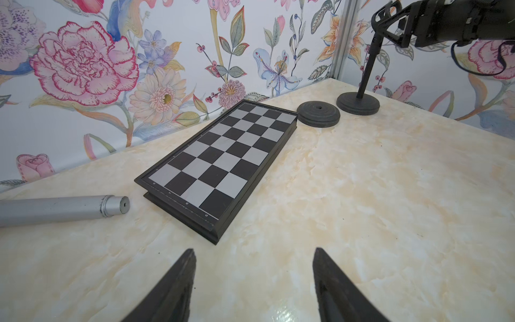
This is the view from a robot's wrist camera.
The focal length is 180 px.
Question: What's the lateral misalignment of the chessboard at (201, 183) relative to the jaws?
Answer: Something like 80 mm left.

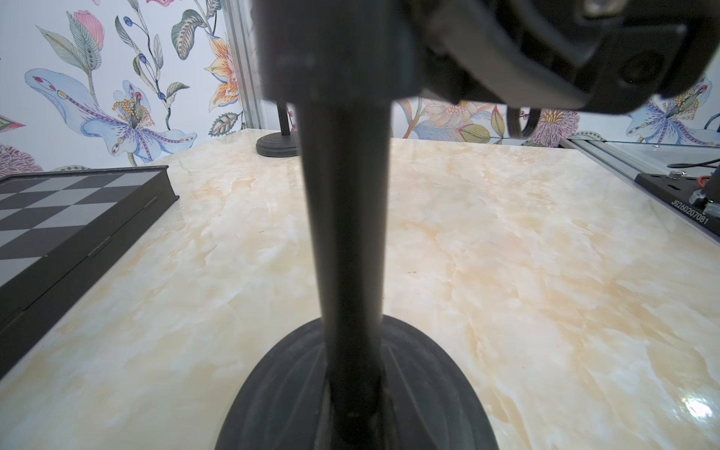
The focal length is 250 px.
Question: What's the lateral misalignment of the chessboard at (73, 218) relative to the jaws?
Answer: Something like 220 mm left.

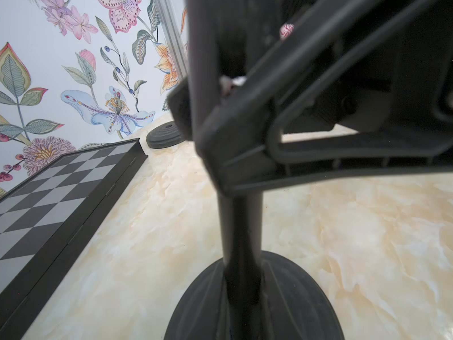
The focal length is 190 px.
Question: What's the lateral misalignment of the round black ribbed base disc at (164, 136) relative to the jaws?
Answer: Something like 167 mm left.

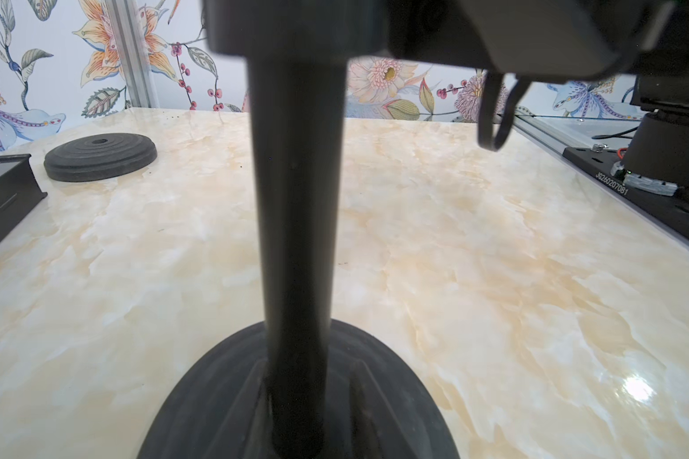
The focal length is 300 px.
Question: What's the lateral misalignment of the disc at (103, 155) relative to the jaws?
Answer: Something like 225 mm left.

